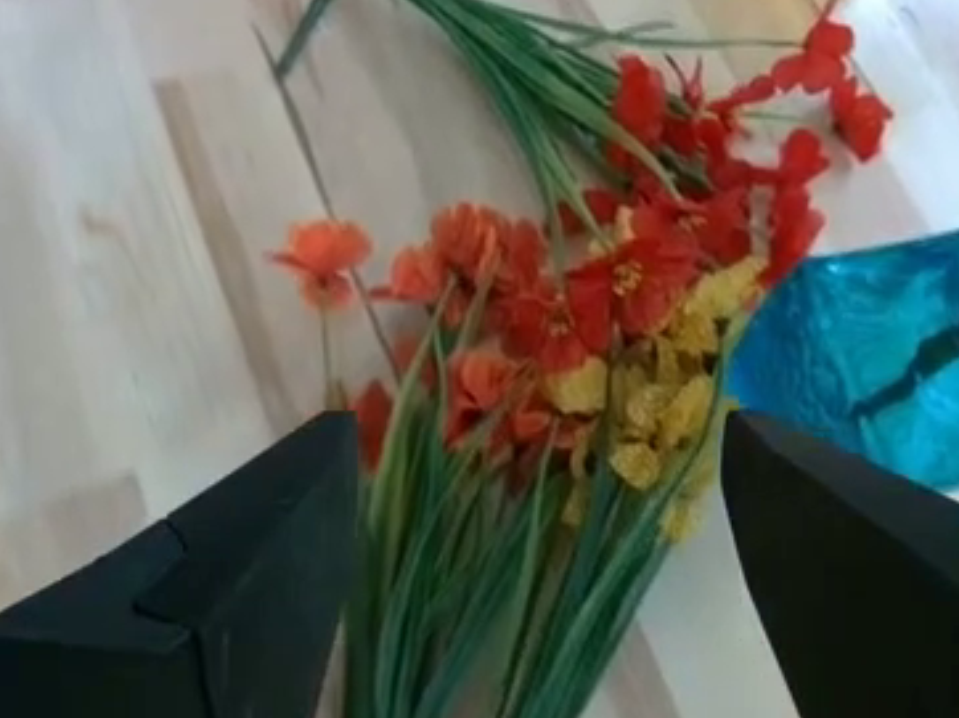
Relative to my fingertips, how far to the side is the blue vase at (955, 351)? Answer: 10.2 cm to the right
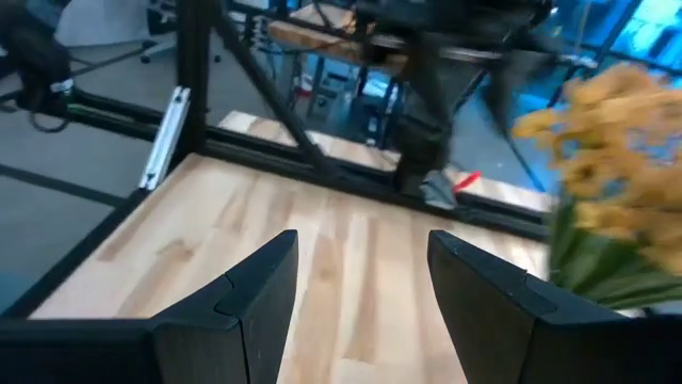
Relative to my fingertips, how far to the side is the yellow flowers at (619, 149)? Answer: 15.4 cm to the right
